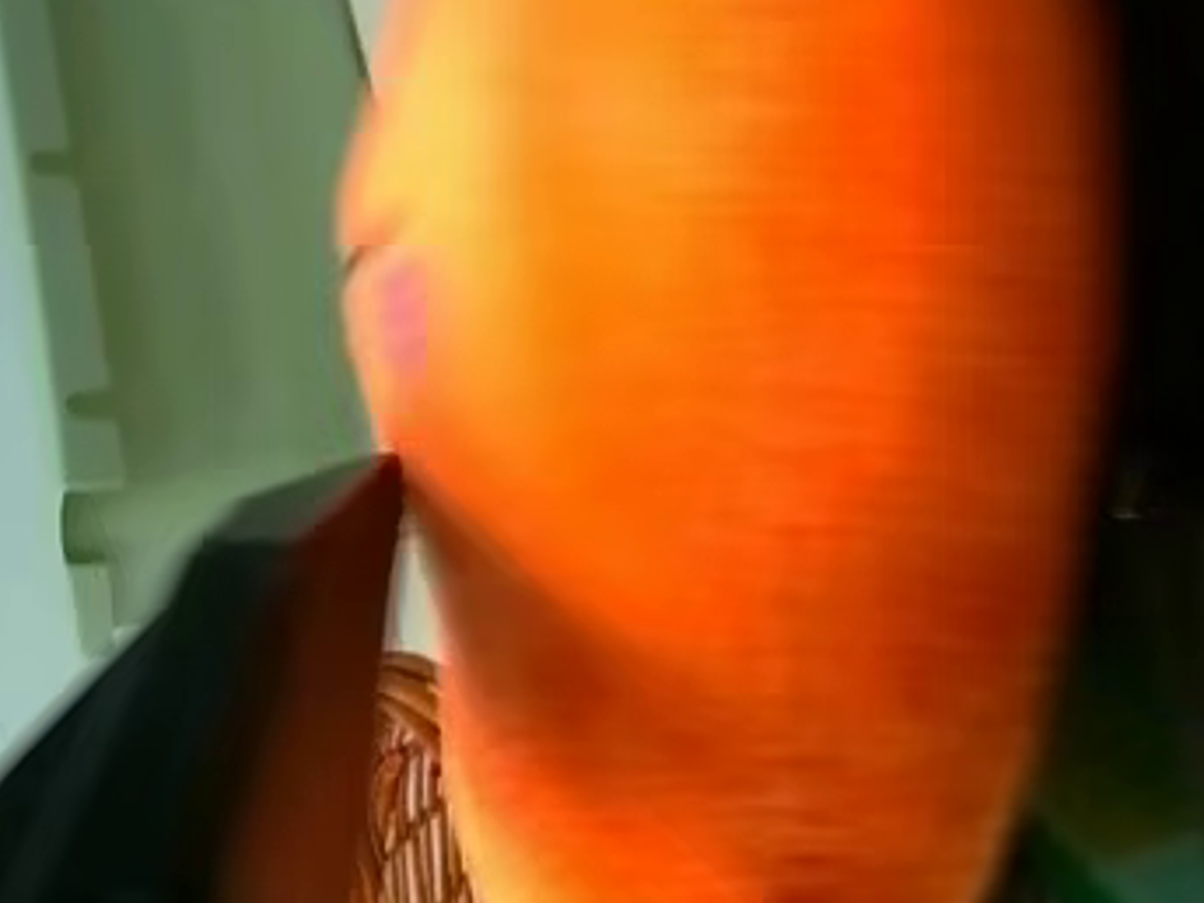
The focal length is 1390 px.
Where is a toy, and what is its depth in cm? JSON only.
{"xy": [722, 376], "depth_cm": 8.1}
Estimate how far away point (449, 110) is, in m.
0.092
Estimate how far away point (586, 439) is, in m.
0.086
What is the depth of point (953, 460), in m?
0.080
